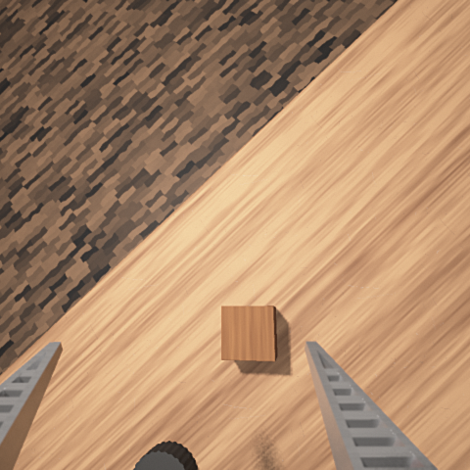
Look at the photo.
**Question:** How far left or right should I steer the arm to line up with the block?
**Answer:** 0.041 m to the right

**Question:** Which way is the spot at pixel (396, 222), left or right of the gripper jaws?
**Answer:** Right

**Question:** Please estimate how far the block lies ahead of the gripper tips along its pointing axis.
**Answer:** Roughly 0.120 m

